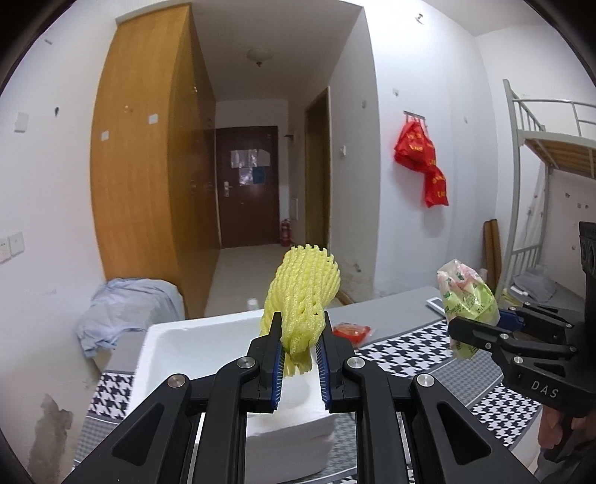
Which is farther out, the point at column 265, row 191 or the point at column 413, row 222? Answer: The point at column 265, row 191.
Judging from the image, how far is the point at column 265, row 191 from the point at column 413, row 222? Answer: 2.76 m.
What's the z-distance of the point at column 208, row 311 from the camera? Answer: 1.94 m.
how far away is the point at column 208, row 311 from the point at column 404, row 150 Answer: 2.00 m.
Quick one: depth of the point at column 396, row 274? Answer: 1.55 m.
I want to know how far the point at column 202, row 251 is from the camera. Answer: 2.11 m.
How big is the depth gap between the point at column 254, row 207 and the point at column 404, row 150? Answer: 2.55 m.
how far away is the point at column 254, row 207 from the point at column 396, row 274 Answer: 2.79 m.
